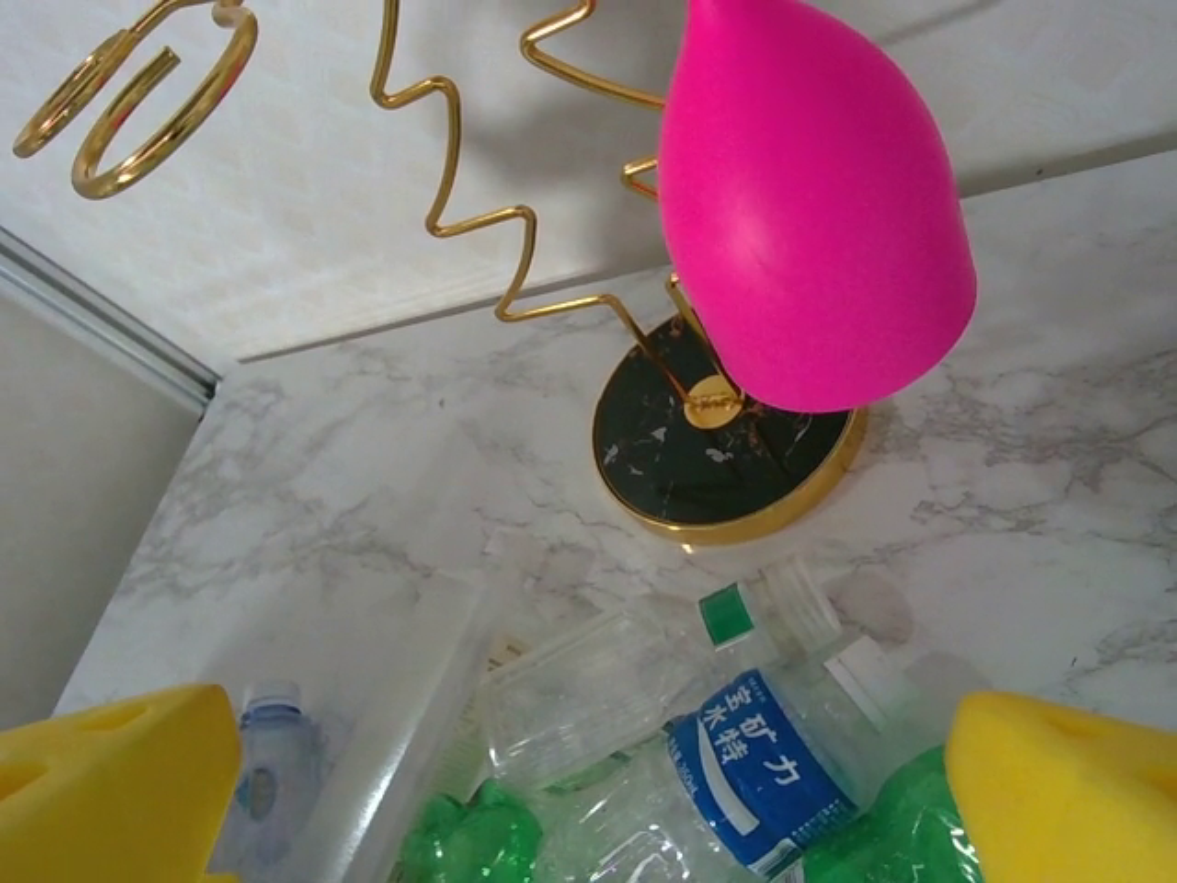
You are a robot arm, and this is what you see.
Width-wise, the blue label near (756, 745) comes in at 4 cm.
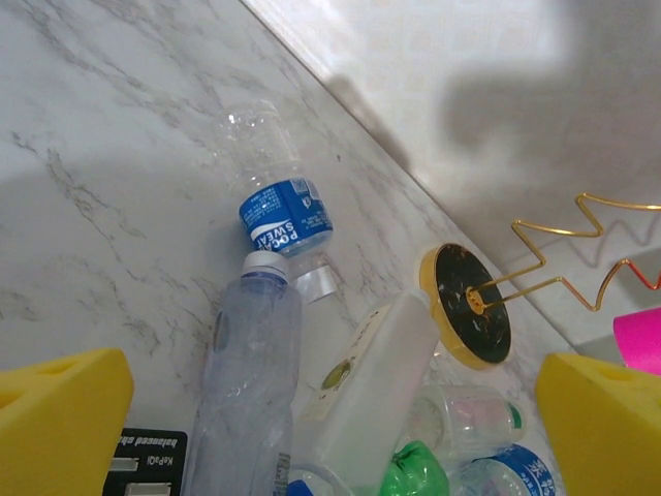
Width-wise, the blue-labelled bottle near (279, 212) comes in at 6 cm.
